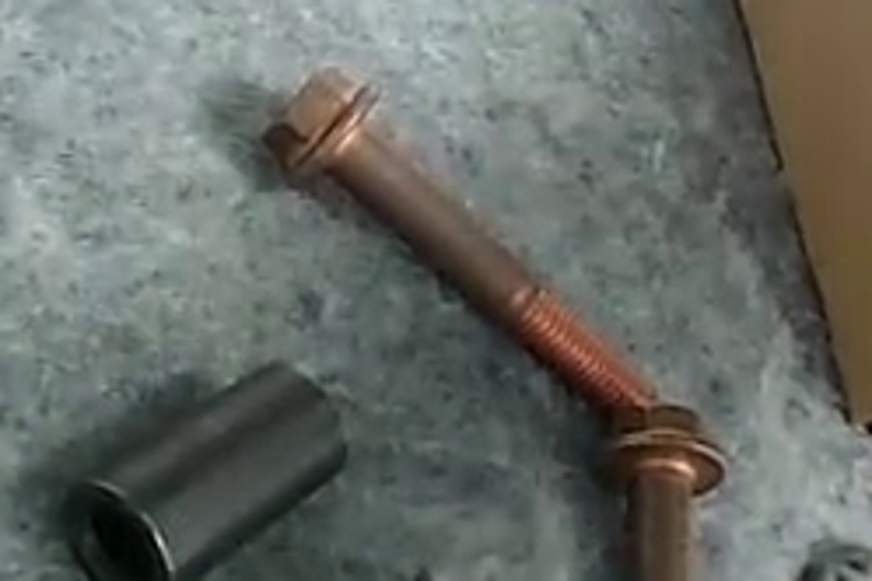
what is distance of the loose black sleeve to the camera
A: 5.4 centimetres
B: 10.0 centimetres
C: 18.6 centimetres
C
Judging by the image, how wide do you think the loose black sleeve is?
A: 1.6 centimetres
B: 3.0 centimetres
A
